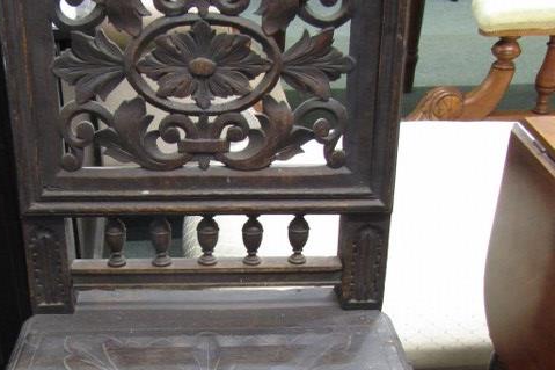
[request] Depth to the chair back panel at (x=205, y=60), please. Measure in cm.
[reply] about 122 centimetres
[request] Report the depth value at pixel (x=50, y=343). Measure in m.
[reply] about 1.29 metres
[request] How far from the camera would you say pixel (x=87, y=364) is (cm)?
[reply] about 126 centimetres
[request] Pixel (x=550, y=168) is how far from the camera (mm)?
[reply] about 1273 millimetres
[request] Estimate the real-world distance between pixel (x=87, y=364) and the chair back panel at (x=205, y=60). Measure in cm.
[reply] about 32 centimetres
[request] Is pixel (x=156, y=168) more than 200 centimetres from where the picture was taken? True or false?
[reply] false
